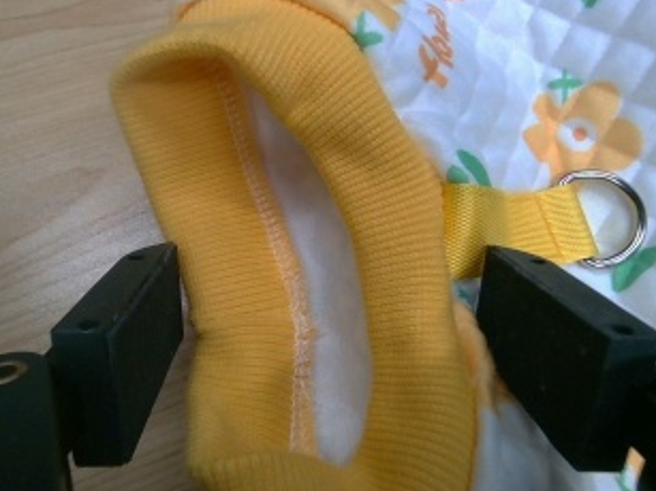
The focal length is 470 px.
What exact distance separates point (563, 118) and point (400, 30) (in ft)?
0.181

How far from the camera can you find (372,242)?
0.080m

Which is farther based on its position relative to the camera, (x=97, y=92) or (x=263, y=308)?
(x=97, y=92)

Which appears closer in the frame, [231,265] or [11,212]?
[231,265]

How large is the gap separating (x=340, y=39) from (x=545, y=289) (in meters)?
0.058

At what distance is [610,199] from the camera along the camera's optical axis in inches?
4.86

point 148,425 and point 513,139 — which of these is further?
point 513,139

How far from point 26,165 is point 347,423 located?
0.104m

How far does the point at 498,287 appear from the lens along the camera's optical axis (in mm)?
89

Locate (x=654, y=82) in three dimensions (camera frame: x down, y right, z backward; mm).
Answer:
(-39, 78, -118)

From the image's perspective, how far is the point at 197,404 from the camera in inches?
3.27

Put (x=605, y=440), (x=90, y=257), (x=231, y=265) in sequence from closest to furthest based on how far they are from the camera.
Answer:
(x=605, y=440), (x=231, y=265), (x=90, y=257)

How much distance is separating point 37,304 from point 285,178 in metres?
0.070

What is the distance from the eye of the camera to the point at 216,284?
0.089m

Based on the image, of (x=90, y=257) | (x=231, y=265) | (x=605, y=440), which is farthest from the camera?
(x=90, y=257)

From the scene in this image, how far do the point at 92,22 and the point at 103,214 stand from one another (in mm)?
63

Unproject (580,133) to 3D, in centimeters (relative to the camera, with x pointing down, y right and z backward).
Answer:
(-2.9, 6.4, -12.6)

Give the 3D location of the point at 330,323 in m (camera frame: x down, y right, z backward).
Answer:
(0.015, 0.000, -0.091)

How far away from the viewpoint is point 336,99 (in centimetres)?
7.9

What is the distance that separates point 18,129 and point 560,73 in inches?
5.73

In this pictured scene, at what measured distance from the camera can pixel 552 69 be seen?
0.127 metres

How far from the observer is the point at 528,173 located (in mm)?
124

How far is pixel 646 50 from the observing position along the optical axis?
118 millimetres
